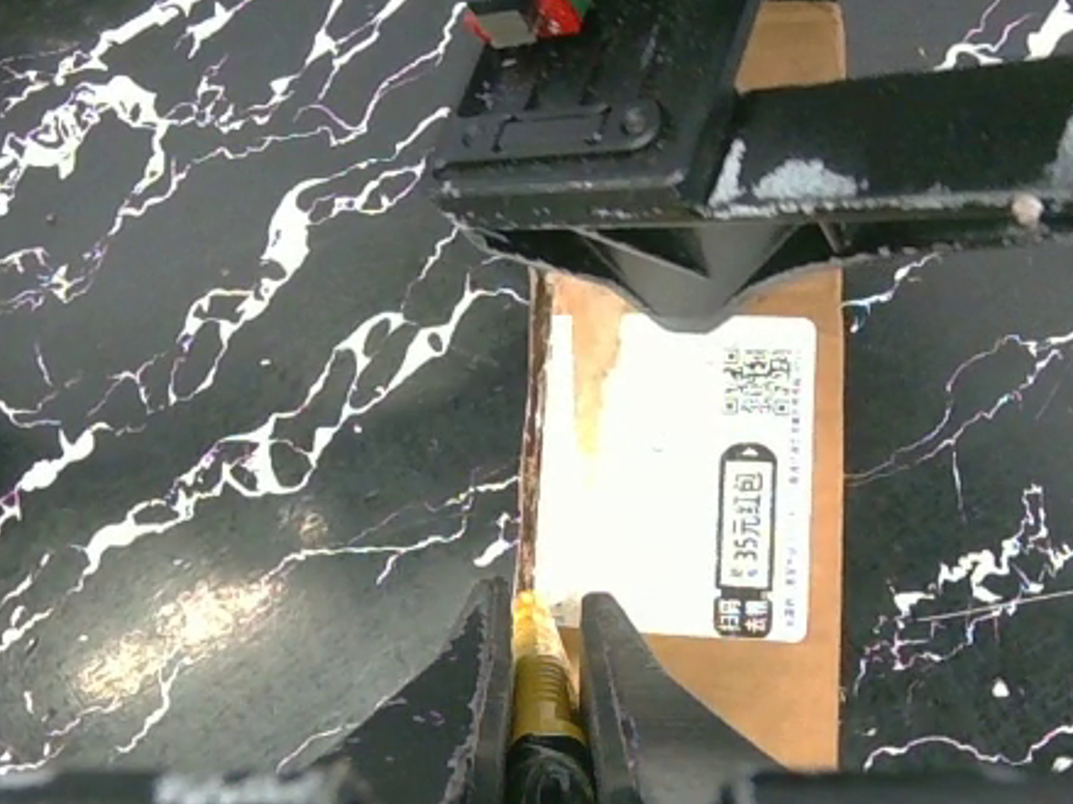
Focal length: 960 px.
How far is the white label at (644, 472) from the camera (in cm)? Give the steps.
Actual size ≈ 6.2 cm
Endpoints: (543, 468), (812, 481)
Size in pixels = √((812 - 543)² + (481 - 468)²) = 269 px
Depth = focal length × actual size / size in pixels = 960 × 6.2 / 269 = 22.1 cm
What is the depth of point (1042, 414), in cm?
29.3
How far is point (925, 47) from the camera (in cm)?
31.4
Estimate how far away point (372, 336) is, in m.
0.315
